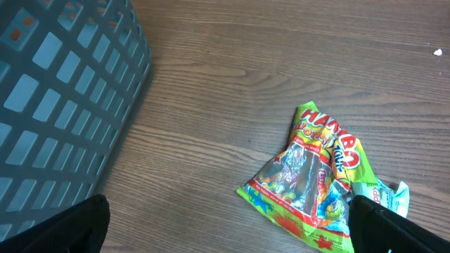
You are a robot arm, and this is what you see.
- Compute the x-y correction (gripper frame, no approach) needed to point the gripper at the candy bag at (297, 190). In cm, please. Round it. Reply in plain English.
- The sideways and vertical offset from the gripper's axis to the candy bag at (297, 190) is 8 centimetres right and 11 centimetres down.
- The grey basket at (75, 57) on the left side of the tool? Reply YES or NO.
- YES
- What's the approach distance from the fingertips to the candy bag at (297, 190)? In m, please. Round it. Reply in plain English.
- Along the gripper's pointing direction, the candy bag at (297, 190) lies ahead of the fingertips by 0.14 metres.
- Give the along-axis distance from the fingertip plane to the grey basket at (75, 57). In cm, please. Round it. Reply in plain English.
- In the gripper's forward direction, the gap from the tips to the grey basket at (75, 57) measures 13 centimetres.
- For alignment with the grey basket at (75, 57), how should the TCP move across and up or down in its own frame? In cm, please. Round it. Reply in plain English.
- In the tool frame, pointing the fingers straight at the grey basket at (75, 57) calls for a shift of 13 centimetres left and 4 centimetres up.
